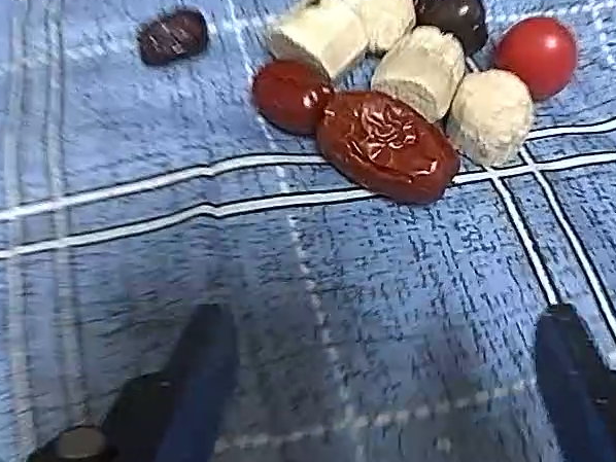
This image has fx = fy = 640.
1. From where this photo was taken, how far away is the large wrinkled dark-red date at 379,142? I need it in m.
0.184m.
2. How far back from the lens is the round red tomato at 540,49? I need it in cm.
21.7cm.
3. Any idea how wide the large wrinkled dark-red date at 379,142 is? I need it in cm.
2.6cm.
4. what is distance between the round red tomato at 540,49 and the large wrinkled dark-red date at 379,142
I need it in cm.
7.3cm.
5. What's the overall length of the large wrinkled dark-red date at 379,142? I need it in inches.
1.7in.
